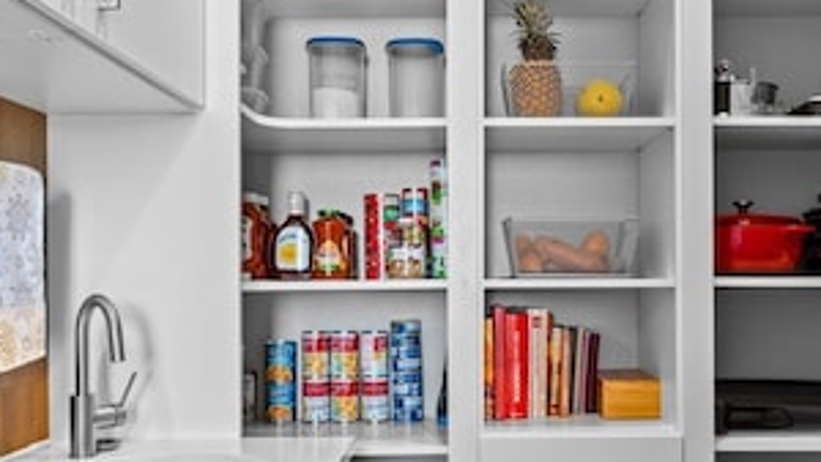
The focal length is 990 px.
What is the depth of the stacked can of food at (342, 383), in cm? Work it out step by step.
Edge pixels: (344, 330), (343, 424)
Physical size ≈ 23.8 cm
Size in the image = √((344 - 343)² + (424 - 330)²) = 94 px
Depth = focal length · physical size / size in the image = 990 · 23.8 / 94 = 250.7 cm
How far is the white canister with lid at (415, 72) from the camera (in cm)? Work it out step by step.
Edge pixels: (415, 36), (415, 118)
Physical size ≈ 20.5 cm
Size in the image = 118 - 36 = 82 px
Depth = focal length · physical size / size in the image = 990 · 20.5 / 82 = 247.5 cm
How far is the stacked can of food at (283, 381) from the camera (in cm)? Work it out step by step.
Edge pixels: (281, 338), (281, 424)
Physical size ≈ 21.7 cm
Size in the image = 424 - 338 = 86 px
Depth = focal length · physical size / size in the image = 990 · 21.7 / 86 = 249.8 cm
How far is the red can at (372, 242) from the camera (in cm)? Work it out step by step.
Edge pixels: (373, 192), (374, 281)
Physical size ≈ 22.7 cm
Size in the image = √((374 - 373)² + (281 - 192)²) = 89 px
Depth = focal length · physical size / size in the image = 990 · 22.7 / 89 = 252.5 cm
